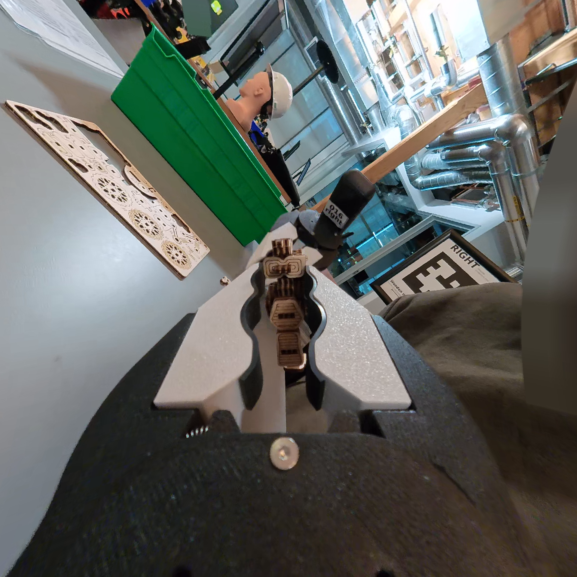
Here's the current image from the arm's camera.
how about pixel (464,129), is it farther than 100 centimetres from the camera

Yes.

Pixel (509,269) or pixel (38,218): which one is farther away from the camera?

Pixel (509,269).

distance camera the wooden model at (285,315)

13.8 centimetres.

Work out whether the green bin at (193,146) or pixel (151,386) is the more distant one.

The green bin at (193,146).

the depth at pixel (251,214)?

40.7 centimetres.

